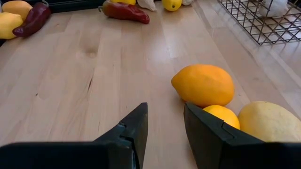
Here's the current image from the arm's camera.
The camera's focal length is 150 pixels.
Q: Does the whitish bulb at (273,7) lie left or right of the jaws? Reply in plain English.
A: In the photo, the whitish bulb at (273,7) is found to the right of the gripper.
Q: Current distance from fingertips to the orange fruit at (203,84)? Reply in plain English.
A: The orange fruit at (203,84) lies roughly 9.3 cm from the fingertips.
Q: In the approach direction, what's the distance between the fingertips and the whitish bulb at (273,7)? Reply in plain English.
A: Counting only the direction the gripper points, the whitish bulb at (273,7) is ahead of the jaw tips by 26.5 cm.
Q: What is the vertical displacement of the whitish bulb at (273,7) from the gripper axis in the gripper frame? Reply in plain English.
A: Measured in the wrist cam image, the whitish bulb at (273,7)'s vertical distance from the end effector's aim line is 9.6 cm up.
